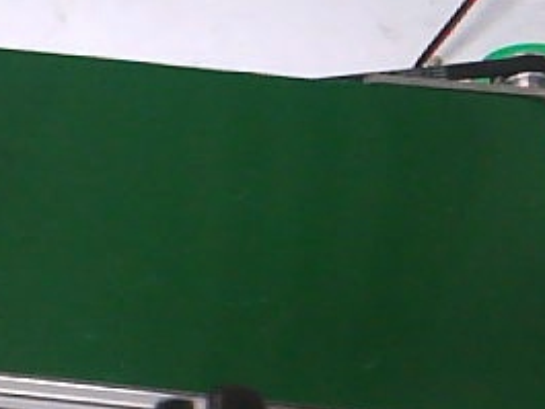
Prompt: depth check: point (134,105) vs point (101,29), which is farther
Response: point (101,29)

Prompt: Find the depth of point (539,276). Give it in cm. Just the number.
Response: 35.2

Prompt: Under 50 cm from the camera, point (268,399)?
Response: Yes.

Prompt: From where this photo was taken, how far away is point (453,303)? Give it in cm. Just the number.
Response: 34.2

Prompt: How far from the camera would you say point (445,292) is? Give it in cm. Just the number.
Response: 34.5

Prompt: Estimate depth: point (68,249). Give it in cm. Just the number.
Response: 34.2

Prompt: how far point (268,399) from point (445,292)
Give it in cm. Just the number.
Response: 7.3

